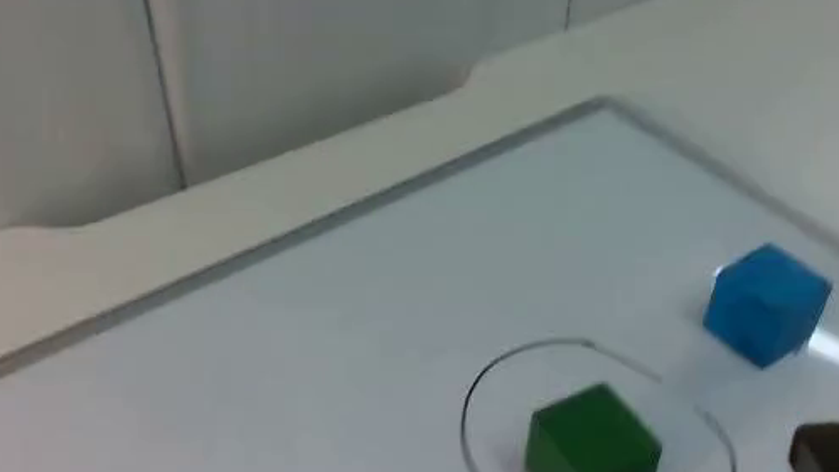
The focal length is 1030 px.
**Question:** Between the blue cube at (x=767, y=304) and the circle, which one has the shorter length in reality?
**Answer:** blue cube

**Question:** Which side of the image would the whiteboard at (x=246, y=435) move toward on its way to the circle, the left or the right?
**Answer:** right

**Question:** To place the whiteboard at (x=246, y=435) at the blue cube at (x=767, y=304), which direction across the image would it travel, left or right?
**Answer:** right

**Question:** Which way along the image's horizontal axis does the blue cube at (x=767, y=304) need to go to meet the green cube at (x=590, y=452)? Reply with left or right.
**Answer:** left

**Question:** For reaching the green cube at (x=590, y=452), does the blue cube at (x=767, y=304) go up or down in the picture?
**Answer:** down

**Question:** To be placed on the green cube at (x=590, y=452), does the circle have to go down or up in the frame?
**Answer:** down

